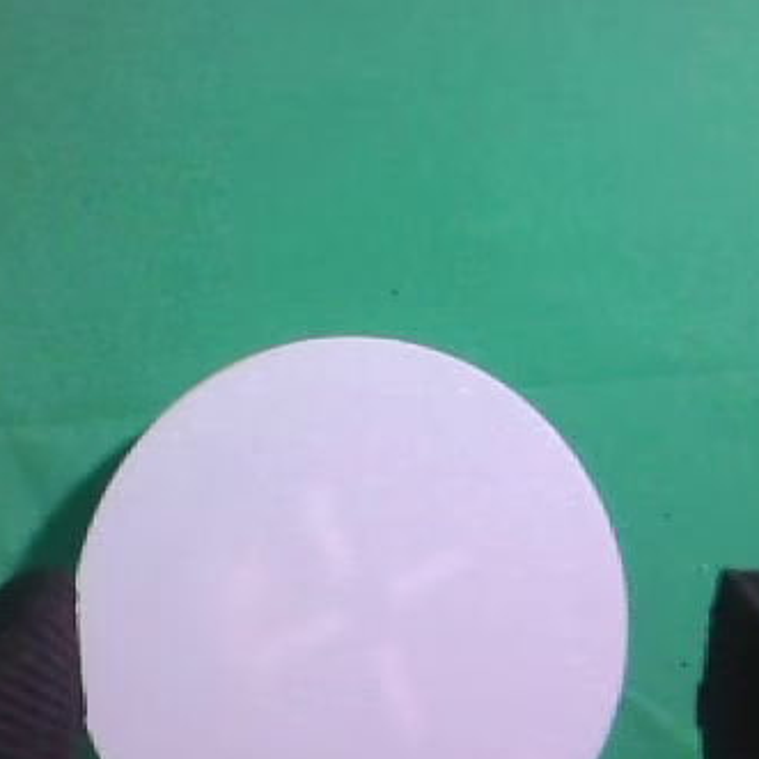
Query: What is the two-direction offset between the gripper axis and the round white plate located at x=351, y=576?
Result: Move 9 mm to the left and 57 mm down.
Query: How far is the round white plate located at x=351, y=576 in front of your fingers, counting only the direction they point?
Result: Estimated 108 mm.
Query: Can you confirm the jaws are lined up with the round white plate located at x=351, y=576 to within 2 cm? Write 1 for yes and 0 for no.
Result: 0
